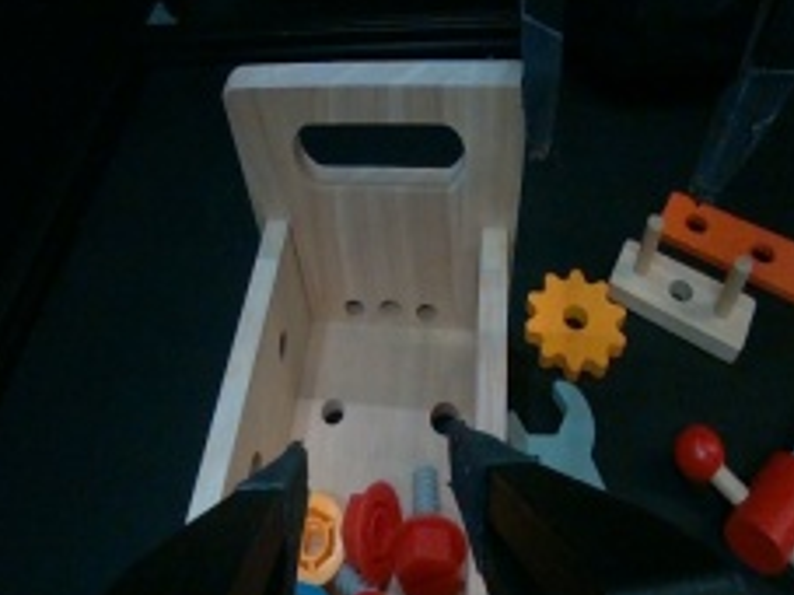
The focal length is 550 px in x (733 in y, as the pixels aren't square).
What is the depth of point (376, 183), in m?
0.256
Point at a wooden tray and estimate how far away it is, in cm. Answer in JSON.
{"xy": [376, 306], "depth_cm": 30.4}
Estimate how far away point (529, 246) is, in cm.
34.6
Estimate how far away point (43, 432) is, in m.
0.328
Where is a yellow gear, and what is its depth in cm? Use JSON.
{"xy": [575, 327], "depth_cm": 31.7}
